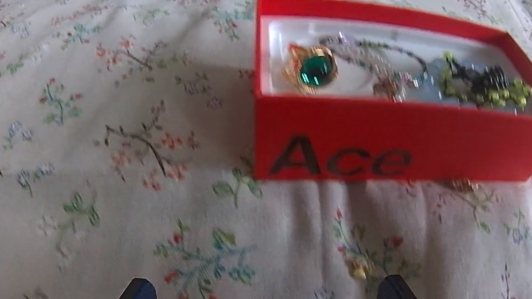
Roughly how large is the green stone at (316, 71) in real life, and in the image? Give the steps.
Physical size ≈ 1.6 cm
Edge pixels: (299, 71), (332, 71)
Size in the image = 332 − 299 = 33 px
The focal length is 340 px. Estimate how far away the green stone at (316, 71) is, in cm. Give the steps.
Distance from the camera = focal length × physical size / size in the image = 340 × 1.6 / 33 = 16.5 cm
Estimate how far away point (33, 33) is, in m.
0.241
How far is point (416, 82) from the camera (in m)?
0.165
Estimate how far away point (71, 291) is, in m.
0.132
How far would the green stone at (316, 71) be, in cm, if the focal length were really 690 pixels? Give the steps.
Distance from the camera = focal length × physical size / size in the image = 690 × 1.6 / 33 = 33.5 cm
